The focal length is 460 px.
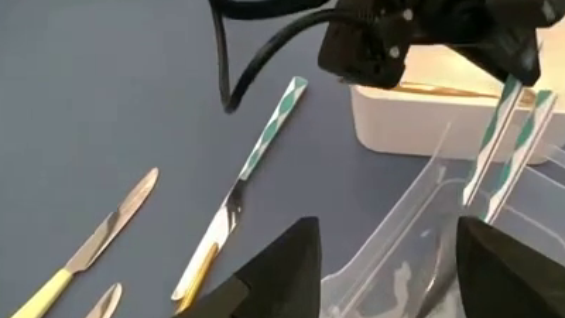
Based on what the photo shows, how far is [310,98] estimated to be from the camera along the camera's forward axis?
0.443m

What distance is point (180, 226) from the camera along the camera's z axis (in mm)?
383

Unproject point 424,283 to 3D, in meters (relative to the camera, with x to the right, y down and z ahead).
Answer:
(0.108, 0.094, 0.331)

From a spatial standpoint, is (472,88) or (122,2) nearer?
(472,88)

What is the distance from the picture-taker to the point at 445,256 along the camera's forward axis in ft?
1.118

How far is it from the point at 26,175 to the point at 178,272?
17.6cm

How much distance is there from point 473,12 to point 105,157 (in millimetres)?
335

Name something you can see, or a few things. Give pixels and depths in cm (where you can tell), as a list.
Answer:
- clear tub [555,243]
- silver knife [105,236]: 38.6 cm

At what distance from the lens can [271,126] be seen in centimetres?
42.7

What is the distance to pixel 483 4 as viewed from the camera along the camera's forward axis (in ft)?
0.750

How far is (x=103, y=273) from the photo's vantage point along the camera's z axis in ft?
1.211

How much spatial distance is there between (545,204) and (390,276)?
5.33 inches

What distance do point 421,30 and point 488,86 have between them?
20.9 centimetres

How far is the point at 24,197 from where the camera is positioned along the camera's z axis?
1.368ft

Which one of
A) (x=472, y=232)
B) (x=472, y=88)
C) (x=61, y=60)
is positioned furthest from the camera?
(x=61, y=60)

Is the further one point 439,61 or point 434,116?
point 439,61

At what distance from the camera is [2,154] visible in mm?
446

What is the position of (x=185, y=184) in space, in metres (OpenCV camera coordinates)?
(-0.082, 0.022, 0.405)
